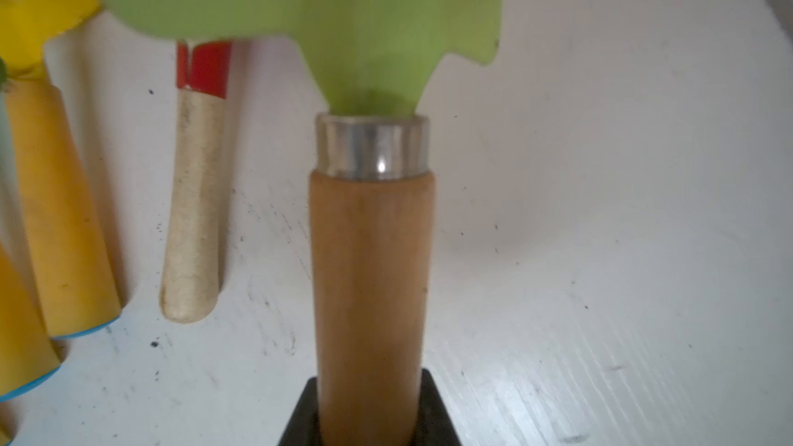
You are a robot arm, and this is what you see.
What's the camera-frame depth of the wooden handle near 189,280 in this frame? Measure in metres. approximately 0.124 m
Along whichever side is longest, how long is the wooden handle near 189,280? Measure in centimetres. approximately 8.7 cm
